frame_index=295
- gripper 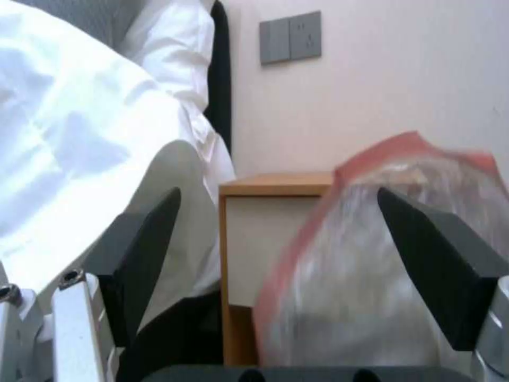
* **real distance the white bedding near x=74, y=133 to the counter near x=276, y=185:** 28.8 centimeters
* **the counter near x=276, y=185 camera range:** 41.4 centimeters
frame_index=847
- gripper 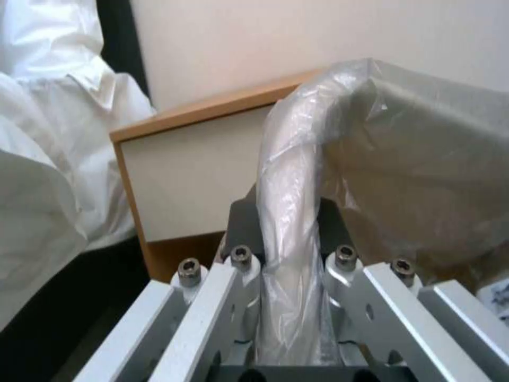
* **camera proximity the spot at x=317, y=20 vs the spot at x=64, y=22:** the spot at x=64, y=22
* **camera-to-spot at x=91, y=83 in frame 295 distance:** 18.8 centimeters
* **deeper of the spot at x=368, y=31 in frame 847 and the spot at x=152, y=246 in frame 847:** the spot at x=368, y=31 in frame 847
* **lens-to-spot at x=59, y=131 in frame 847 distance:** 45.2 centimeters
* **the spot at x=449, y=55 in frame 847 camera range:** 62.0 centimeters
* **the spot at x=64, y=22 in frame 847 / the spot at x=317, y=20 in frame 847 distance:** 56.7 centimeters
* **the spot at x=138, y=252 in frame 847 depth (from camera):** 61.7 centimeters
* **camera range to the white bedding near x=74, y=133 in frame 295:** 17.2 centimeters
